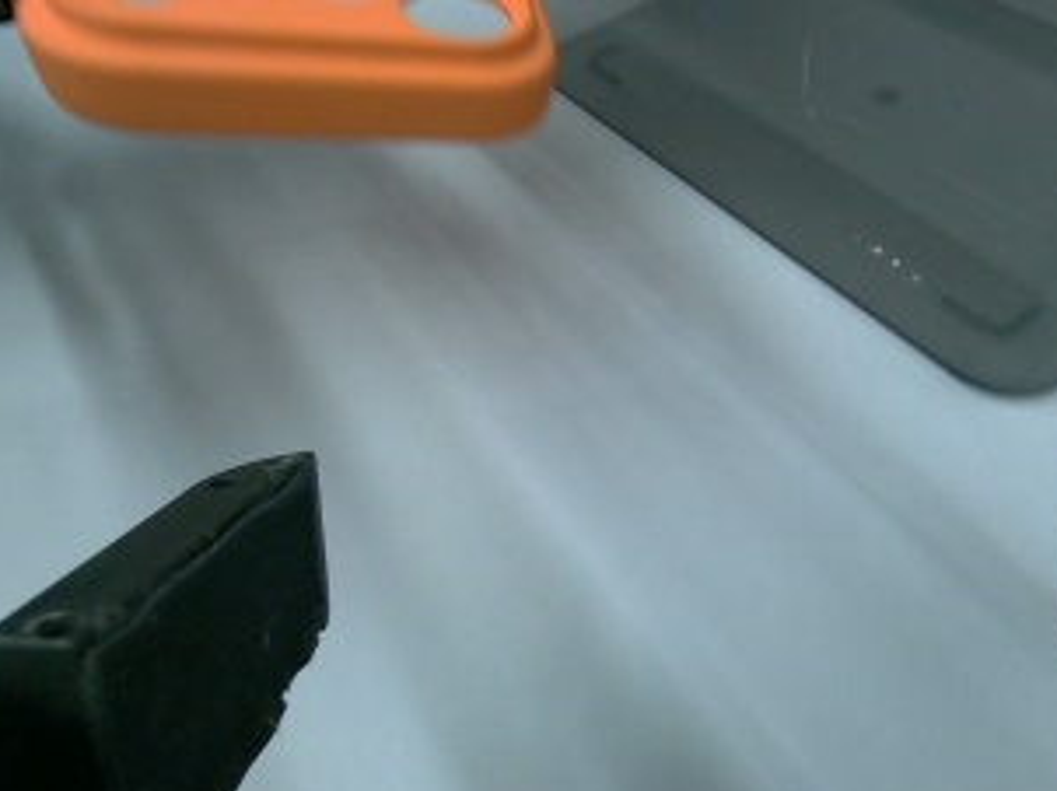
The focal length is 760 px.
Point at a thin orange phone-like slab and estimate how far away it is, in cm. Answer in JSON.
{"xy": [302, 68], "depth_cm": 10.5}
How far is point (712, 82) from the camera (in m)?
0.278
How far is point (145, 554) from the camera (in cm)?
6.5
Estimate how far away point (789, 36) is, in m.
0.292
